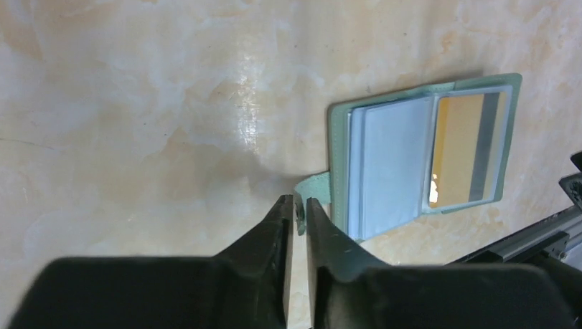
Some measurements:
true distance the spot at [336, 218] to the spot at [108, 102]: 5.6 inches.
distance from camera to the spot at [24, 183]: 4.7 inches.
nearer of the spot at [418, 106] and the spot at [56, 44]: The spot at [56, 44].
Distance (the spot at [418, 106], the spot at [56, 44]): 7.3 inches.
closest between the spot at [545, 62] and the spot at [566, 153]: The spot at [545, 62].
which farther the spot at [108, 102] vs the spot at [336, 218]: The spot at [336, 218].
